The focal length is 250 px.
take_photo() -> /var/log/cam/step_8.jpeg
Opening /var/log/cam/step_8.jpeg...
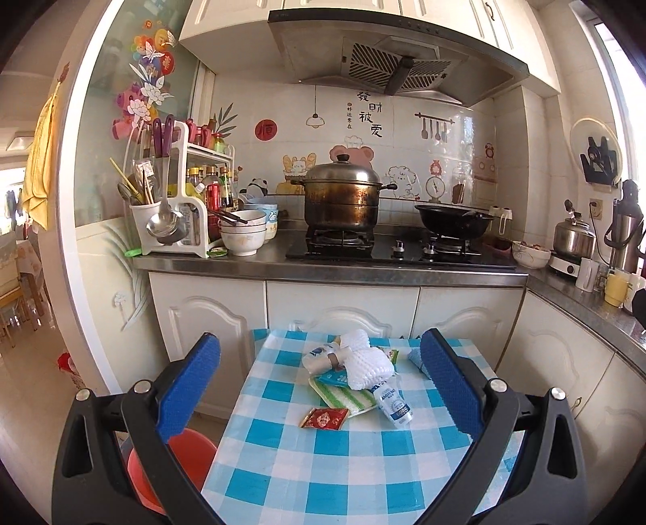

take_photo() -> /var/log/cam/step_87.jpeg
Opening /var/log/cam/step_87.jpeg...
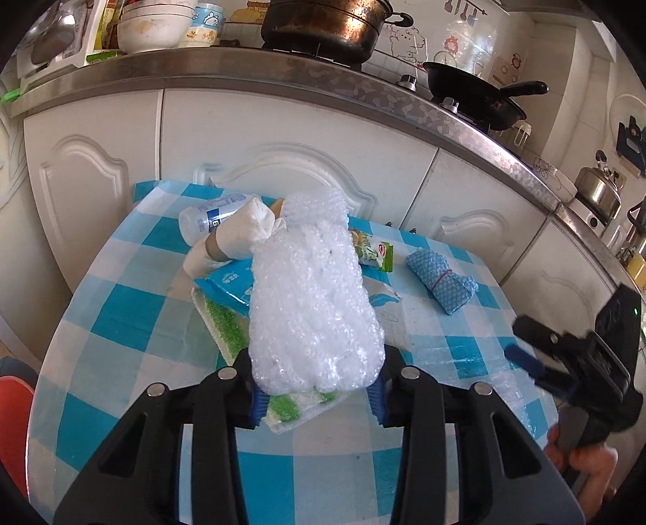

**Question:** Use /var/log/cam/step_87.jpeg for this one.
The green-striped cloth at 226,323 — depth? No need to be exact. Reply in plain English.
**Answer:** Looks like 16 centimetres.

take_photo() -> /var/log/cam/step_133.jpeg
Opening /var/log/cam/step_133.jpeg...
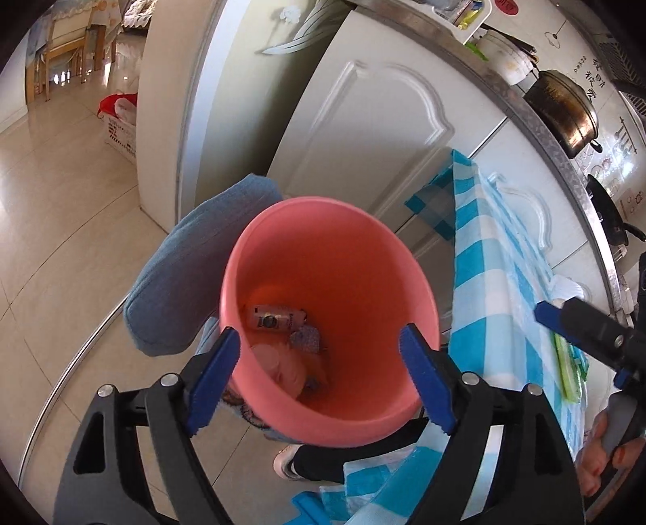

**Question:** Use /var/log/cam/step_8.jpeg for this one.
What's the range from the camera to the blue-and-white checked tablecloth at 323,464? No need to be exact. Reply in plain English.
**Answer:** Maybe 29 centimetres.

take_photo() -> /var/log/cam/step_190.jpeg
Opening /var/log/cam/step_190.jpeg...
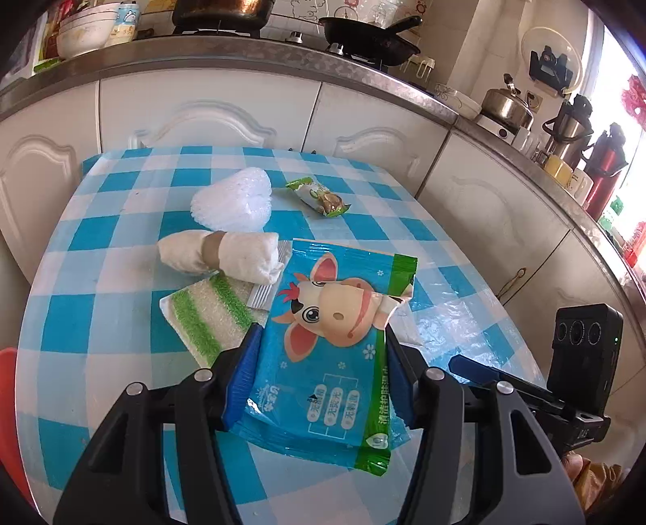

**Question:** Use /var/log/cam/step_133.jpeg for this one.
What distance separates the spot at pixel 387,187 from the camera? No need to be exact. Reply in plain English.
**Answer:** Roughly 58 centimetres from the viewpoint.

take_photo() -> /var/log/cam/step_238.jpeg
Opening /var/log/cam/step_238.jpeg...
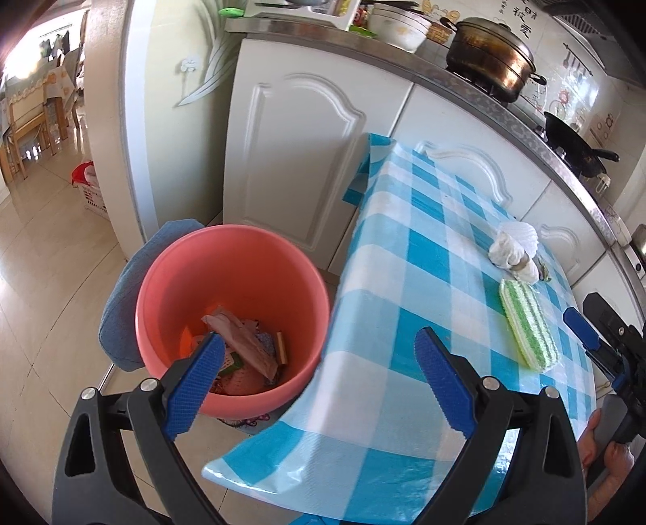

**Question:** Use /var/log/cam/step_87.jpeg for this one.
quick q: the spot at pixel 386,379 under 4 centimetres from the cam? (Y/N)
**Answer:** N

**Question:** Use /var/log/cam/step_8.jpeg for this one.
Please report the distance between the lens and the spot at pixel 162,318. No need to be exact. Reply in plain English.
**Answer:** That's 69 centimetres.

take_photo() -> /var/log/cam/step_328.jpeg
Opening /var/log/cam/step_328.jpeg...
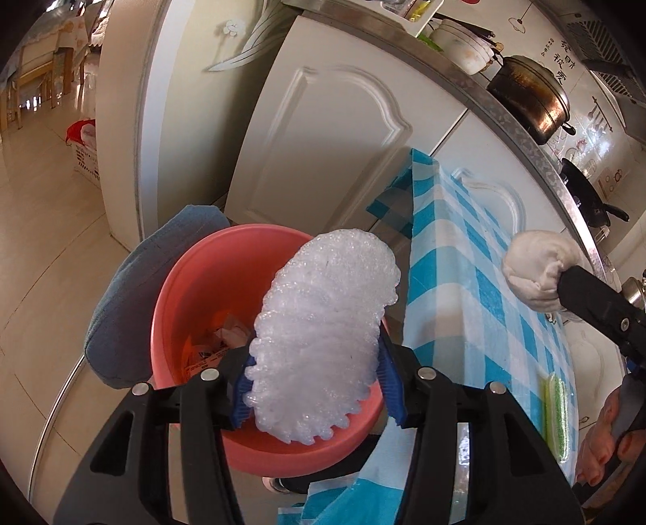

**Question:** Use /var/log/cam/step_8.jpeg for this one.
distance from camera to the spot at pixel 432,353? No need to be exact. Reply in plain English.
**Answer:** Its depth is about 10 centimetres.

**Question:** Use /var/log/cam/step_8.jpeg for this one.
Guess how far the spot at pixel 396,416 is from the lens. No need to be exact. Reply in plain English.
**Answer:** Estimated at 35 centimetres.

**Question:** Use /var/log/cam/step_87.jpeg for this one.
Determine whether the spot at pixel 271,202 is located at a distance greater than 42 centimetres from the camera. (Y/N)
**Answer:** N

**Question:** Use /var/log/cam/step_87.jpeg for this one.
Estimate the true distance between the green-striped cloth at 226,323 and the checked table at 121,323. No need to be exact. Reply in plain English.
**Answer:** Roughly 9 centimetres.

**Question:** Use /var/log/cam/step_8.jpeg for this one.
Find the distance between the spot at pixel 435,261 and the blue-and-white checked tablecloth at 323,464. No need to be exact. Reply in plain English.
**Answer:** About 57 centimetres, straight-line.

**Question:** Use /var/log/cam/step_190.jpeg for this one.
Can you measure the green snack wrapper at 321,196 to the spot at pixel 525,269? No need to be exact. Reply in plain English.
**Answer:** Approximately 50 centimetres.

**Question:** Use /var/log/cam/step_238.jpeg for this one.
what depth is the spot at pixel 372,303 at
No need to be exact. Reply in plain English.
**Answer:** Looks like 18 centimetres.

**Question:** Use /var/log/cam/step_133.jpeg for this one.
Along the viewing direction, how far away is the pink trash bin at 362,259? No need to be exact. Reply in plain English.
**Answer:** The camera is 29 centimetres from the pink trash bin at 362,259.

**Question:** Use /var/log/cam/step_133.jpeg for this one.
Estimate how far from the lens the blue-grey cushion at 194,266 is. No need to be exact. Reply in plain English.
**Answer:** 20 centimetres.

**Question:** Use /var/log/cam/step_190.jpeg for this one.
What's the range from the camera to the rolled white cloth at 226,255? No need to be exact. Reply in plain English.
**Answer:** It's about 16 centimetres away.

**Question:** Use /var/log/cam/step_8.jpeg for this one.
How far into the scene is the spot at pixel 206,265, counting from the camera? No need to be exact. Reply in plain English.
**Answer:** The spot at pixel 206,265 sits about 61 centimetres away.

